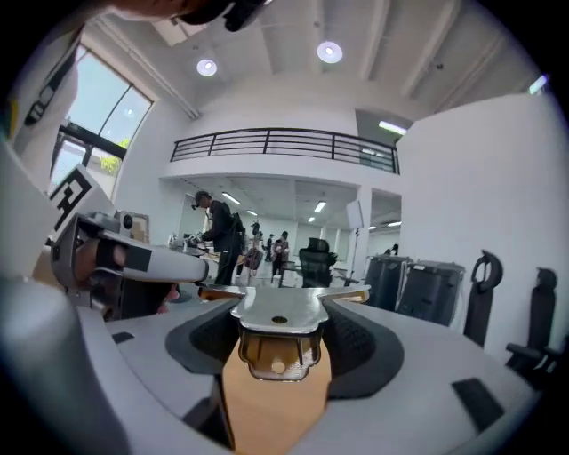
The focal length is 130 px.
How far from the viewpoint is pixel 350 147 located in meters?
2.751

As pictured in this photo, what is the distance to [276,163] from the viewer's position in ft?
8.598

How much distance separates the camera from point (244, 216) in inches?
242.85

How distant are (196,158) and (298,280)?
3855mm

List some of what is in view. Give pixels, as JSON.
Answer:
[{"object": "clip", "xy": [277, 312]}]

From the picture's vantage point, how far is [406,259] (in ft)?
5.055

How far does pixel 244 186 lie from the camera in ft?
12.846

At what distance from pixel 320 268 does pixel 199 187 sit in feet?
15.694

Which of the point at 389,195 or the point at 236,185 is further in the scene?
the point at 236,185

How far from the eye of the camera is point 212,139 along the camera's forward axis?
113.76 inches

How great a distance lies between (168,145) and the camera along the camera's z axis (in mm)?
2786

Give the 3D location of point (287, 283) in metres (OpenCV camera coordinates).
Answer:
(0.105, 1.257, 3.025)

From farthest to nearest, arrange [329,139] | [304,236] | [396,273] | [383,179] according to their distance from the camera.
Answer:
[304,236], [329,139], [383,179], [396,273]

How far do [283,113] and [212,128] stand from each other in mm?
2033

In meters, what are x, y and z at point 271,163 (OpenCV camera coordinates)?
(-0.240, -1.399, 2.628)

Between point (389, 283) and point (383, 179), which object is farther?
point (383, 179)

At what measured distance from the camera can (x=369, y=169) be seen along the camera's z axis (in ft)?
8.094

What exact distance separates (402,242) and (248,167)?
138.63 inches
